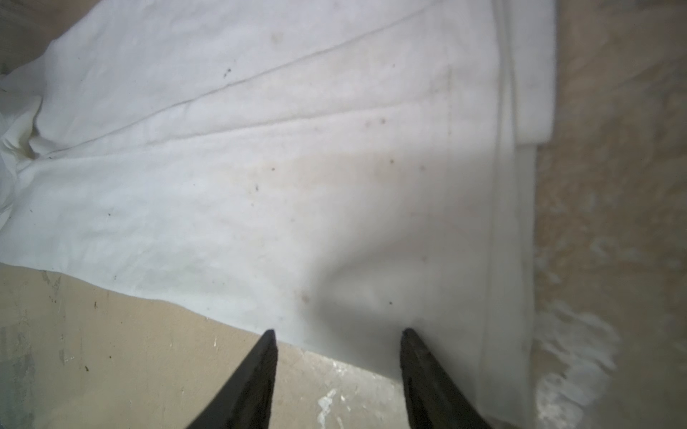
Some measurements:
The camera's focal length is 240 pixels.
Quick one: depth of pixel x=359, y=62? Pixel x=359, y=62 sits about 9.6 cm away.
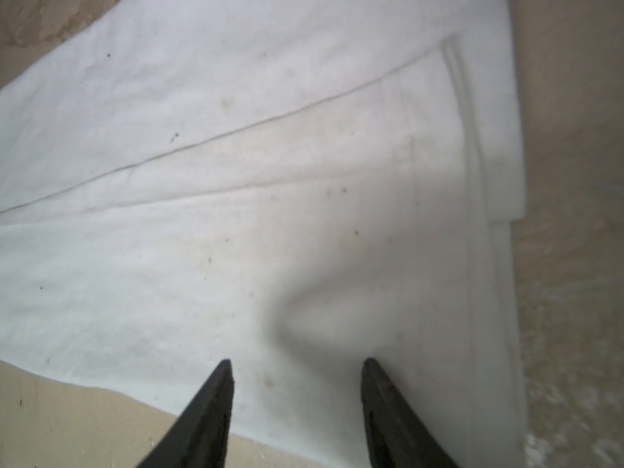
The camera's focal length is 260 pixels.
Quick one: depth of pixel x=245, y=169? Pixel x=245, y=169 sits about 11.7 cm away.
